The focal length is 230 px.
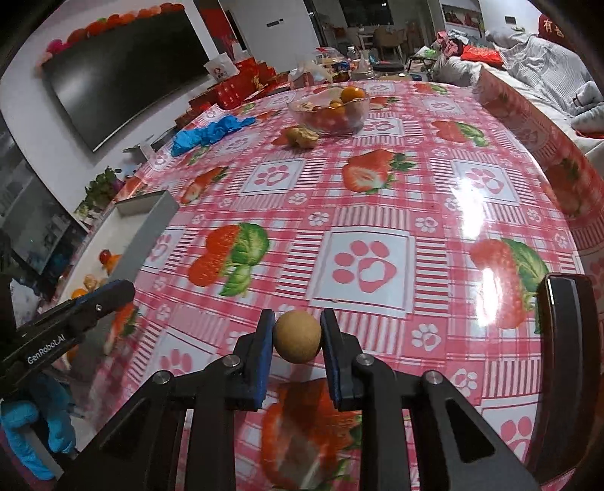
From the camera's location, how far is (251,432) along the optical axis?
11.7 centimetres

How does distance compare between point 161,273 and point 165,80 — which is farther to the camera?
point 165,80

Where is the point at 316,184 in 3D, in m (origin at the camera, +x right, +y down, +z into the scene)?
(0.022, -0.079, 0.242)

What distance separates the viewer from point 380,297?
148mm

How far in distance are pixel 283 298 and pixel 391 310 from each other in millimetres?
78

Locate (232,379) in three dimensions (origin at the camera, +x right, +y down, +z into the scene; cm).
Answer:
(-2.2, 4.2, 7.1)

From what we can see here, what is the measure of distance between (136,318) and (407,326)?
26.2cm

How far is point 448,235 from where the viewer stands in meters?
0.16

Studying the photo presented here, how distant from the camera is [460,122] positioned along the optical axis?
25.0 centimetres

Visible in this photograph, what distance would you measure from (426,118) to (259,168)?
0.915 feet

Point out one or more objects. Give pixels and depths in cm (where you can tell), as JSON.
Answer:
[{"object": "little round tan fruit", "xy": [296, 341], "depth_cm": 9.8}, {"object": "glass bowl", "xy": [328, 110]}]

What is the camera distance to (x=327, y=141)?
297 millimetres

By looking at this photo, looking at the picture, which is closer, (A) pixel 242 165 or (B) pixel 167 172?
(A) pixel 242 165

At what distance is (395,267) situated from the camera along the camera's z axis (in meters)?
0.16

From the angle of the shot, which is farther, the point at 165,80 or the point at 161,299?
the point at 165,80

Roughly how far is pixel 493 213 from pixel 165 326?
325 millimetres

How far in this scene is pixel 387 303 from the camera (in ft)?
0.47

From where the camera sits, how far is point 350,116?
0.27m
